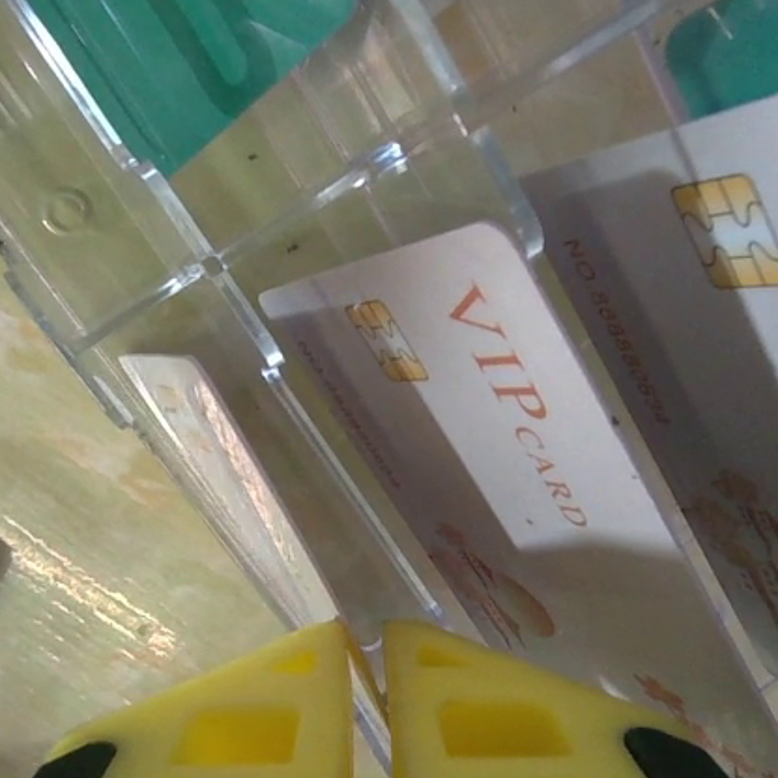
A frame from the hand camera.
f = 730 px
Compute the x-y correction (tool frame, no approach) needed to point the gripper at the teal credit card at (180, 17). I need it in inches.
Left: 0.7 in / up: 2.9 in.
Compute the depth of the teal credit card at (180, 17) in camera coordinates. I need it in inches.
Roughly 2.8 in.
